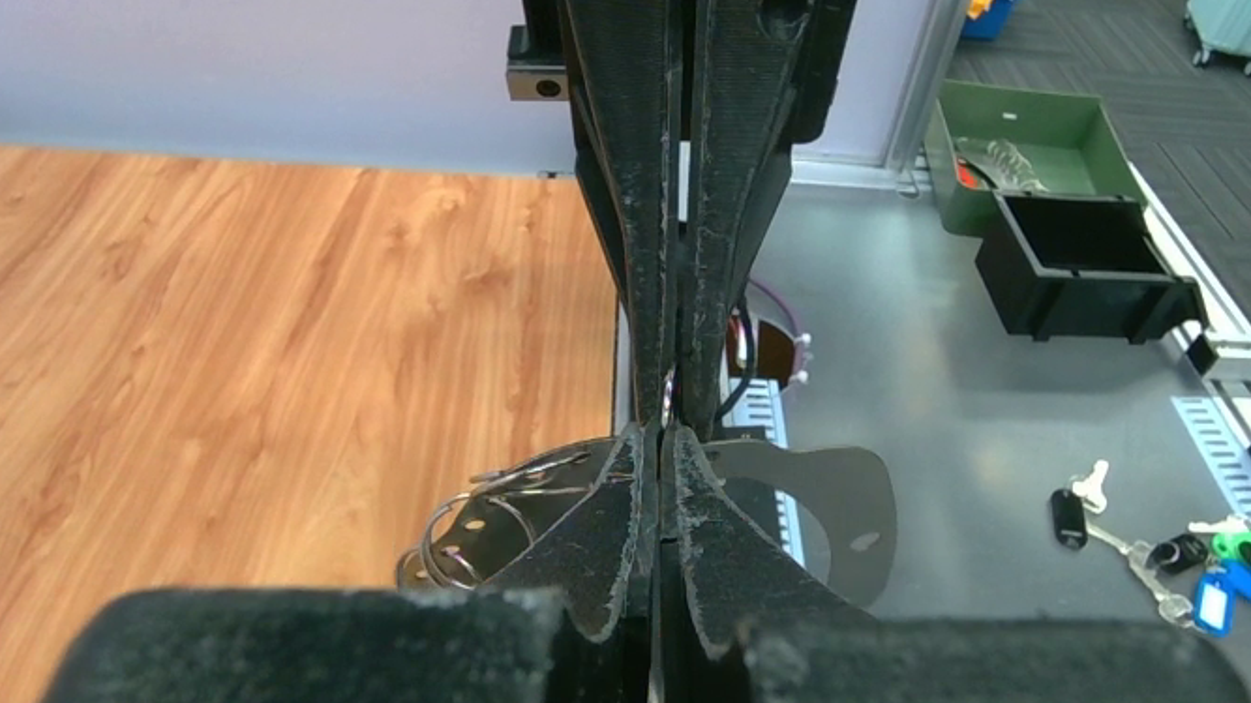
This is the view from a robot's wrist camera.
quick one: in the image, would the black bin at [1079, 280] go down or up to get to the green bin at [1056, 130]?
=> up
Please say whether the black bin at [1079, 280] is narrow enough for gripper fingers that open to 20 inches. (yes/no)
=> yes
